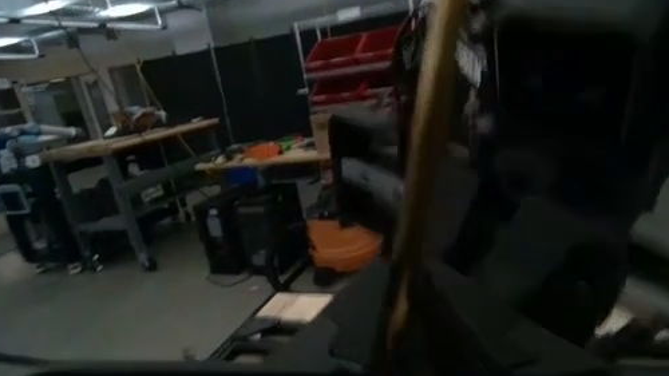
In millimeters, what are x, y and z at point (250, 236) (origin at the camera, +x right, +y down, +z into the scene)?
(-550, 325, 2942)

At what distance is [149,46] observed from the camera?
16.822 feet

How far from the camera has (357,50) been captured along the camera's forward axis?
13.513 ft

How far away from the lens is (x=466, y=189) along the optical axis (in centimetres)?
14.1

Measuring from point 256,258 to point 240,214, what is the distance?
0.316 meters

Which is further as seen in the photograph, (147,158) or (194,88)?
(194,88)

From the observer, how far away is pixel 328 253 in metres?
2.602

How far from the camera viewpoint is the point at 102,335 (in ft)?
8.427

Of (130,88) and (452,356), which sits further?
(130,88)

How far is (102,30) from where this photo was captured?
5.153 meters

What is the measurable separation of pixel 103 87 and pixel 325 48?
2591 millimetres

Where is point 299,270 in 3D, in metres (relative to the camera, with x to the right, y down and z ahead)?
(-0.227, 0.548, 2.862)

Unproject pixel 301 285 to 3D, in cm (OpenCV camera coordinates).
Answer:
(-19.5, 60.0, 266.1)

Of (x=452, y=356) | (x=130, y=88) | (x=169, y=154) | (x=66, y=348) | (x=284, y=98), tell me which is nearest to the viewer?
(x=452, y=356)

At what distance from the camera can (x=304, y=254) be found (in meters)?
2.963

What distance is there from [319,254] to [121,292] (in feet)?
4.927

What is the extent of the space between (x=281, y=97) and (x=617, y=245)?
14.834ft

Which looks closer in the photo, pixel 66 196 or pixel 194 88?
pixel 66 196

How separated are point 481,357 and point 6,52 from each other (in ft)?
20.869

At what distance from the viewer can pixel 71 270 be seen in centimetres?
366.4

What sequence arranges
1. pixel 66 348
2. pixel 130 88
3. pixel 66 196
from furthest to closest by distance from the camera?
pixel 130 88 > pixel 66 196 > pixel 66 348

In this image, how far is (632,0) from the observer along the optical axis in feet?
0.378

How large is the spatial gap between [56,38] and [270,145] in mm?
3611
